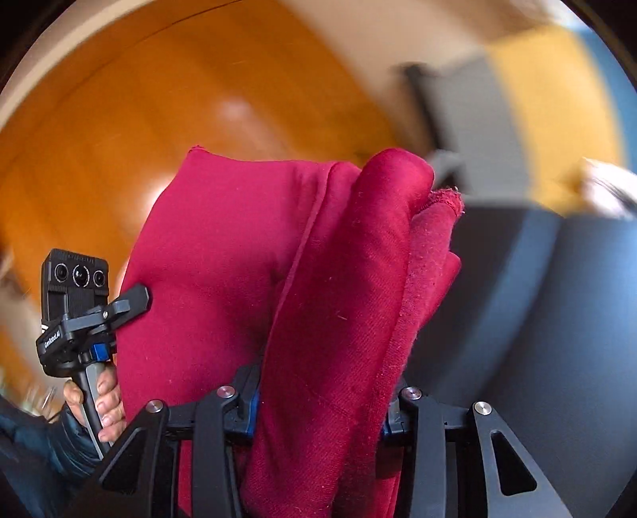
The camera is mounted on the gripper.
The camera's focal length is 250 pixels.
- distance from camera to the surface at <296, 337> (cm): 8.2
- distance from camera to the surface at <185, 106> (cm): 77.1
- distance from camera to the surface at <452, 125> (cm): 73.8
- distance from camera to the surface at <390, 406> (cm): 7.4
- distance from camera to the surface at <476, 307> (cm): 24.5
- distance from camera to the surface at <373, 341> (cm): 7.4
- the surface at <138, 111> depth estimate (cm): 67.8
